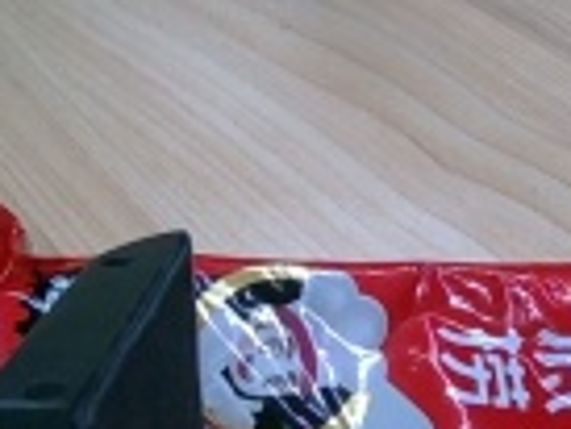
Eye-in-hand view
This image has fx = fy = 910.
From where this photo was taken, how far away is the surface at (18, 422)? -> Depth: 68 mm.
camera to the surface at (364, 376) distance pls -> Its depth is about 171 mm.
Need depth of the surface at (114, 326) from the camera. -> Depth: 80 mm.
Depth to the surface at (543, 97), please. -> Estimated at 259 mm.
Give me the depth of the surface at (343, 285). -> Looks like 180 mm.
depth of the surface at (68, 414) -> That's 68 mm.
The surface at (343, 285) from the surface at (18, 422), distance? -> Approximately 116 mm.
